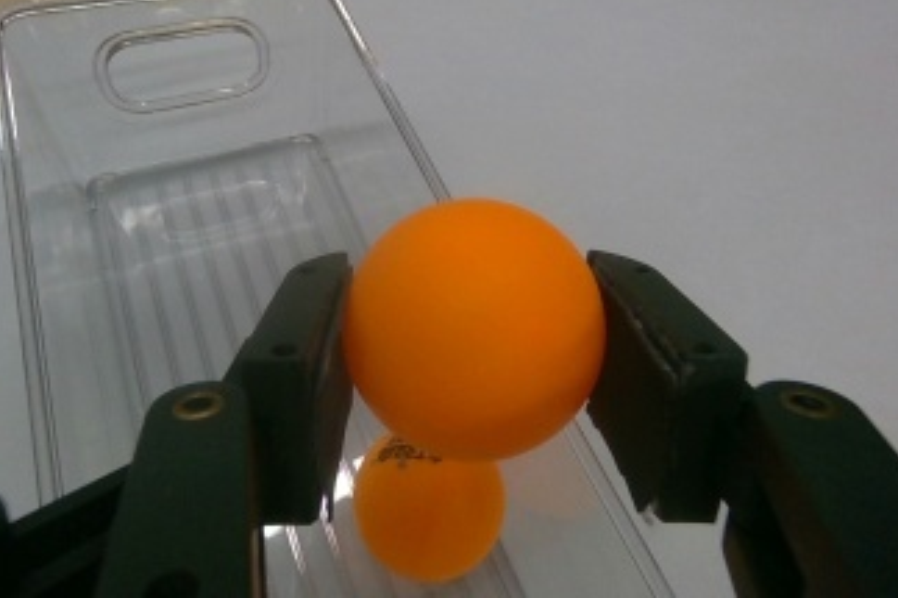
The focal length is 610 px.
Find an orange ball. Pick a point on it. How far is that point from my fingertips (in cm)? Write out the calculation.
Where the fingertips would meet: pixel (460, 304), depth: about 11.4 cm
Orange ball: pixel (426, 499), depth: about 15.1 cm
Forward = object depth - fingertip depth = 15.1 - 11.4 = 3.7 cm
Right of the fingertips: about -0.5 cm
Down from the fingertips: about 5.1 cm
Total distance = sqrt(forward^2 + right^2 + down^2) = sqrt(3.7^2 + (-0.5)^2 + 5.1^2) = 6.3 cm
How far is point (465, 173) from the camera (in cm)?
25.6
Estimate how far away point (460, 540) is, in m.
0.152
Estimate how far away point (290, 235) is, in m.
0.230
